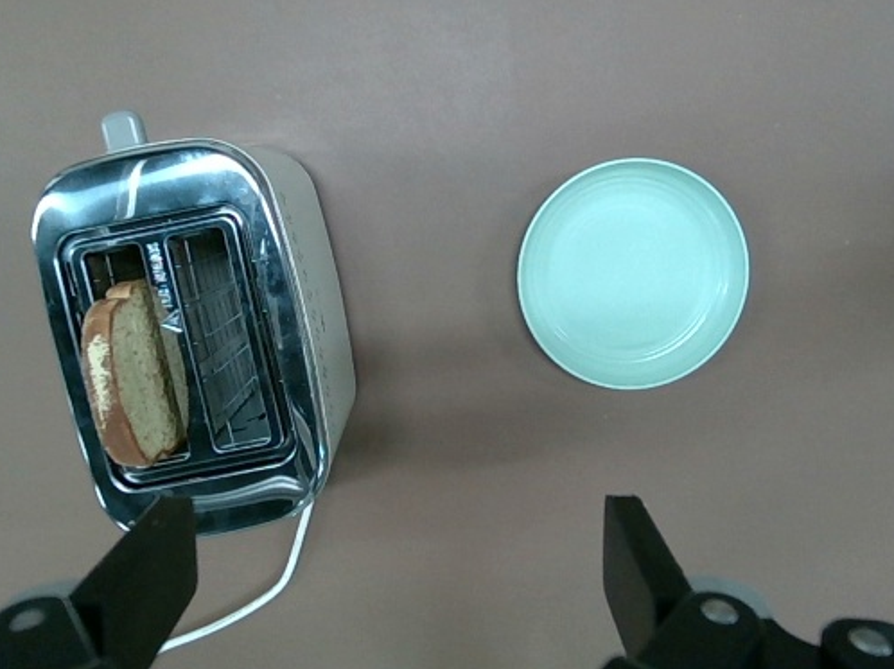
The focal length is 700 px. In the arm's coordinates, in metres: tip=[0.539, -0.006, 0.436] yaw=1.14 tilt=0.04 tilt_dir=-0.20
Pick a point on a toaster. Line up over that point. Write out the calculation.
Toaster: at (214, 221)
Spot straight below the gripper: (429, 256)
Gap right in the picture ≈ -0.126 m
Gap up in the picture ≈ 0.049 m
Picture right, in the arm's axes = (cos(yaw), sin(yaw)) = (cos(1.14), sin(1.14)) = (0.418, 0.909)
Picture up, in the arm's axes = (-sin(yaw), cos(yaw)) = (-0.909, 0.418)
Move = gap right × picture right + gap up × picture up = -0.126 × (0.418, 0.909) + 0.049 × (-0.909, 0.418) = (-0.097, -0.094) m
New position = tip + move = (0.539, -0.006) + (-0.097, -0.094) = (0.442, -0.100) m
Distance to move = √((-0.097)² + (-0.094)²) = 0.135 m
Lined up before the move (within 0.02 m)? 0.135 ≥ 0.02, so no
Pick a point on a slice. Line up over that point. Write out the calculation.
Slice: at (139, 420)
Spot straight below the gripper: (429, 256)
Gap right in the picture ≈ -0.164 m
Gap up in the picture ≈ -0.061 m
Picture right, in the arm's axes = (cos(yaw), sin(yaw)) = (cos(1.14), sin(1.14)) = (0.418, 0.909)
Picture up, in the arm's axes = (-sin(yaw), cos(yaw)) = (-0.909, 0.418)
Move = gap right × picture right + gap up × picture up = -0.164 × (0.418, 0.909) + (-0.061) × (-0.909, 0.418) = (-0.013, -0.175) m
New position = tip + move = (0.539, -0.006) + (-0.013, -0.175) = (0.526, -0.181) m
Distance to move = √((-0.013)² + (-0.175)²) = 0.175 m
Lined up before the move (within 0.02 m)? 0.175 ≥ 0.02, so no
